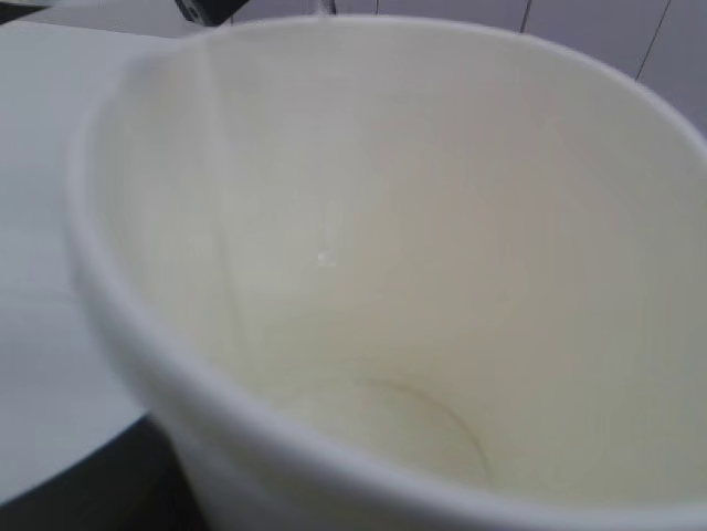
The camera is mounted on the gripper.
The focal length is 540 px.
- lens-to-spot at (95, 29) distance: 65.1 cm
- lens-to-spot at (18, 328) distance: 29.8 cm
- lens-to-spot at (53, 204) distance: 38.6 cm
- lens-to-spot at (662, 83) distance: 69.7 cm
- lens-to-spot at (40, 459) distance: 24.3 cm
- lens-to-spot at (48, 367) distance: 28.0 cm
